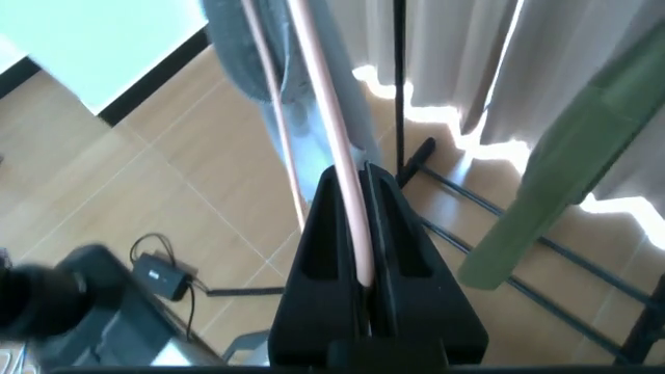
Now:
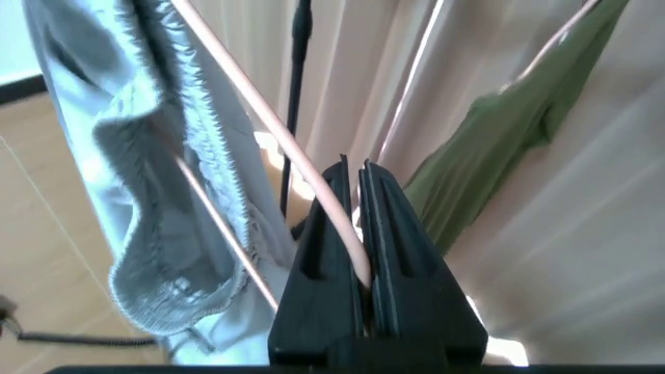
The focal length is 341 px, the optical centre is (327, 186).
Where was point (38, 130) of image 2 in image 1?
[164, 123]
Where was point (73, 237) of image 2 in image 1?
[218, 209]
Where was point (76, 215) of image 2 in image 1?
[214, 190]
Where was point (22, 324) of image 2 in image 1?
[206, 284]
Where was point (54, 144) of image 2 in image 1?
[179, 133]
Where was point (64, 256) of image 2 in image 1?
[216, 225]
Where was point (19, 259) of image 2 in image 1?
[186, 233]
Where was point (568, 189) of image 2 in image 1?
out of view
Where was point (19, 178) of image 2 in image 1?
[164, 167]
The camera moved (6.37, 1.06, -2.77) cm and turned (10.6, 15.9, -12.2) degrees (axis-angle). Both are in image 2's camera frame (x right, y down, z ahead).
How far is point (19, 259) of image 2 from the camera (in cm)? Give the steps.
Same point in image 1: (186, 233)
Lens distortion: small
With the camera's turn undone = (186, 233) rotated by (-10.6, -15.9, 12.2) degrees = (32, 265)
Parallax in x = 32 − 19 = 13 px
Pixels from centre = 32 − 327 = -295 px
Depth = (focal length × move right − pixels from centre × move ahead) / parallax = (341 × 6.37 − (-295) × (-2.77)) / 13 = (2172.17 − 817.15) / 13 = 1355.02 / 13 = 104.2 cm
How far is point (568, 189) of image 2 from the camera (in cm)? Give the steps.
Same point in image 1: out of view, so can't triangulate
Depth by eye ≈ 64.8 cm
